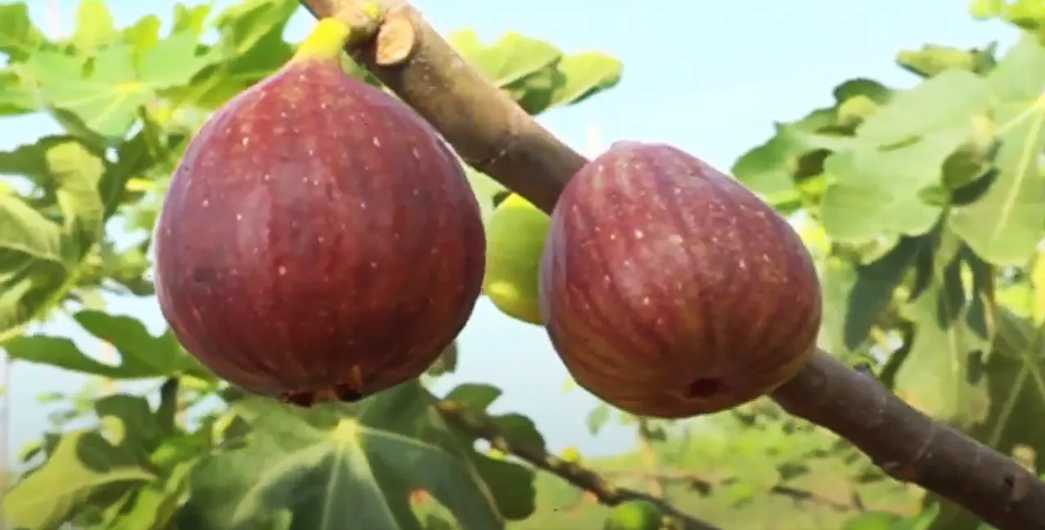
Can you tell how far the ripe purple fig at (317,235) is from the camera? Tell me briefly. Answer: Roughly 10.9in.
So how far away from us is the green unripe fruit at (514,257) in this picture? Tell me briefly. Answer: Somewhere near 14.6in.
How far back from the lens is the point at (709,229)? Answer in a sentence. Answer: I'd estimate 12.0in.
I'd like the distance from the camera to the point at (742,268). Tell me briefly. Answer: Maybe 11.9in.
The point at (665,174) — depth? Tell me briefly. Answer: About 12.4in.
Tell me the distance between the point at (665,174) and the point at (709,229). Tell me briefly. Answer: ~0.6in
